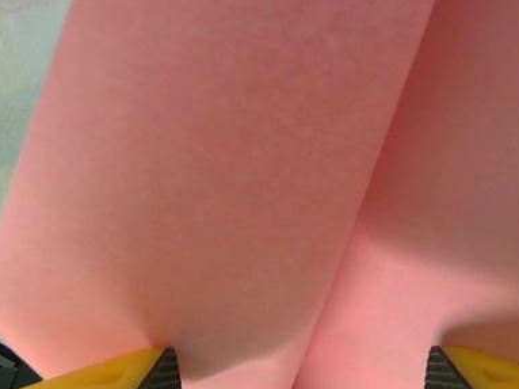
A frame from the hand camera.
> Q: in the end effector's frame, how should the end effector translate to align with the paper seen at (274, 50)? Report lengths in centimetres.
0.4 cm left, 5.5 cm up
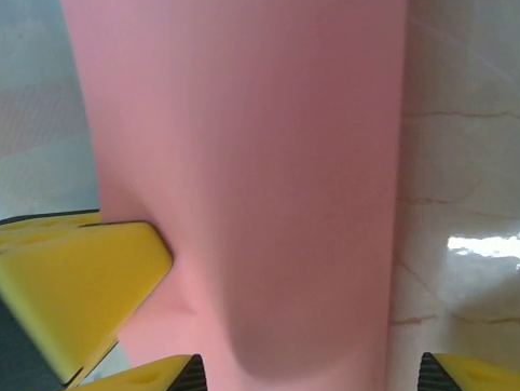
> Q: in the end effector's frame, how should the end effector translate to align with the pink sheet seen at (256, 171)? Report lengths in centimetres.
1.3 cm left, 3.9 cm up
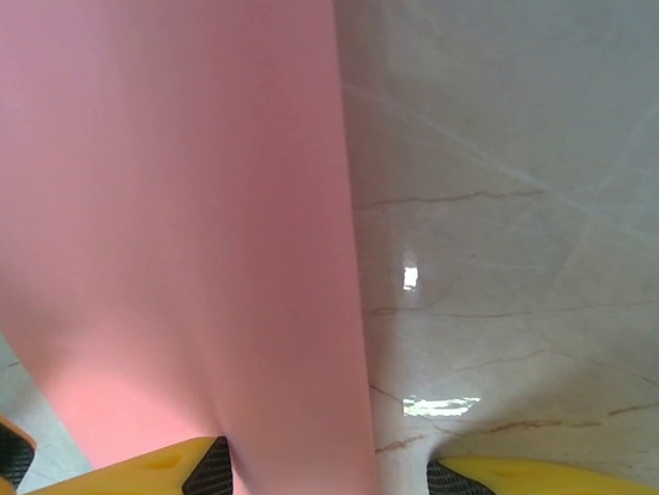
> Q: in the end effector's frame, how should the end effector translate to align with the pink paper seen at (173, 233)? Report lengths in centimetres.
2.2 cm left, 5.2 cm up
